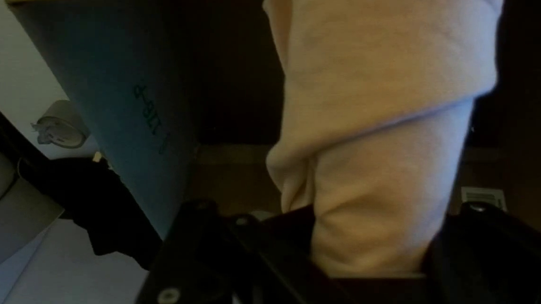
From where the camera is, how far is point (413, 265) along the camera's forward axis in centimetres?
9.4

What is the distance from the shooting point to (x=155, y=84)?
42.3 centimetres

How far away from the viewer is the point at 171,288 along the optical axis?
8.8cm

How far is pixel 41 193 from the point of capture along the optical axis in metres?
1.054

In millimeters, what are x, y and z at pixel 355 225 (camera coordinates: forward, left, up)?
(104, -25, -22)

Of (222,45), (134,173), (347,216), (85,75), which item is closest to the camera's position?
(347,216)

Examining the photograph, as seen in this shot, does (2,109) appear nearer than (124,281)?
Yes

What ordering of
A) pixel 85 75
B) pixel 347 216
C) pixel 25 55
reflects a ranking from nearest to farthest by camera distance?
pixel 347 216
pixel 85 75
pixel 25 55

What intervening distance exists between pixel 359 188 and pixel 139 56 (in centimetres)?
35.1

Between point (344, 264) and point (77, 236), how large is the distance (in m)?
1.271

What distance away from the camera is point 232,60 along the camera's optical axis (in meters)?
0.518

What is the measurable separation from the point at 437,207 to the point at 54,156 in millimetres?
918

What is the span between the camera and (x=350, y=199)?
104 mm

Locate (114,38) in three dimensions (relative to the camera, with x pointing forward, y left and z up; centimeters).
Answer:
(34.3, 15.5, 11.3)

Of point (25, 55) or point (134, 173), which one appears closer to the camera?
point (134, 173)

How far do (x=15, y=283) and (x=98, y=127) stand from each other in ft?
3.733

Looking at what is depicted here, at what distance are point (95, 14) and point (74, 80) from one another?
0.215 ft

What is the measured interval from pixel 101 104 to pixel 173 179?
184mm

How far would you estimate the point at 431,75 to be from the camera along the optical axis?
0.309 feet

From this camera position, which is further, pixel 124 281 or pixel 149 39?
pixel 124 281

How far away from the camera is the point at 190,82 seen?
516 mm

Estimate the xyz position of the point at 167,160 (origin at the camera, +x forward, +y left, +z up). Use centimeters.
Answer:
(47.4, 14.0, -1.2)

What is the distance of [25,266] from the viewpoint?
3.789ft
